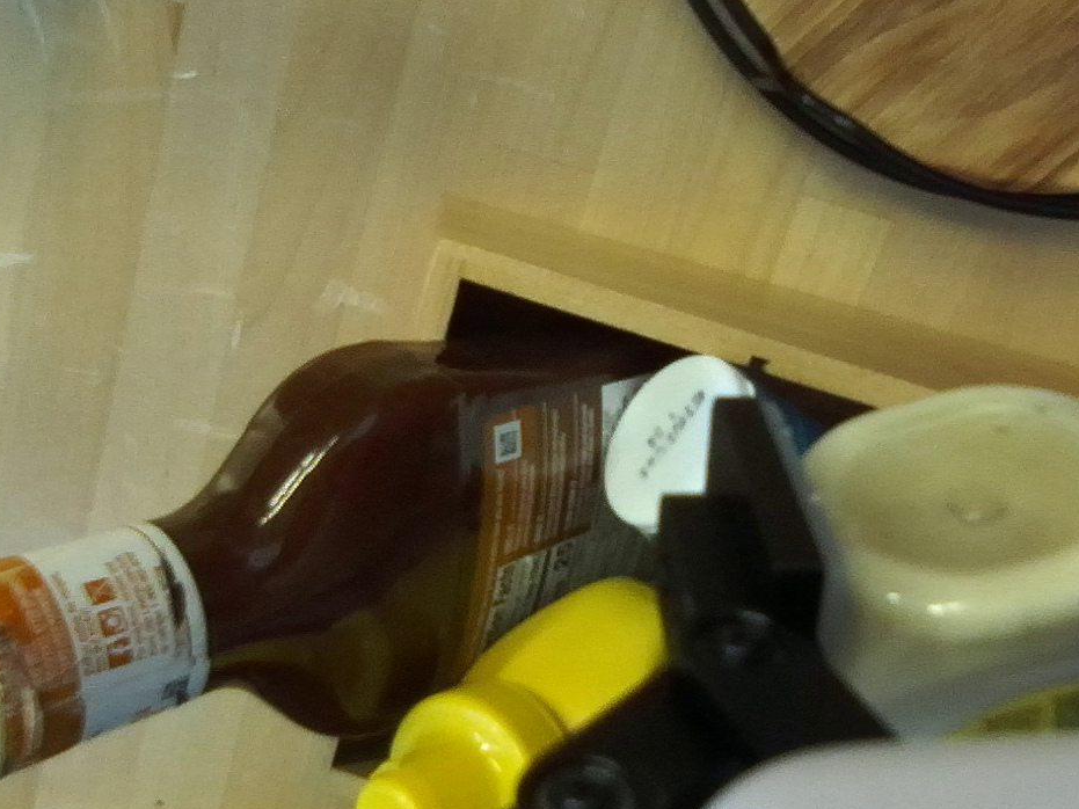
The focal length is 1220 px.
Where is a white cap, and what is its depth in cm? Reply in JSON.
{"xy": [677, 446], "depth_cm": 26.0}
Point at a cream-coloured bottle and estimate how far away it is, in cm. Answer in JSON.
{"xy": [1010, 522], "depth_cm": 15.8}
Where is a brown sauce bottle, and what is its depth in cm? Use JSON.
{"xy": [361, 522], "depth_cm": 23.4}
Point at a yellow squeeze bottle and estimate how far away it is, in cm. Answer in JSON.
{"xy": [581, 663], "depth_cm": 26.3}
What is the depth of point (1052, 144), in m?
0.309
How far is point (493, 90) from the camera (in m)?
0.320
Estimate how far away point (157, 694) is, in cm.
20.9
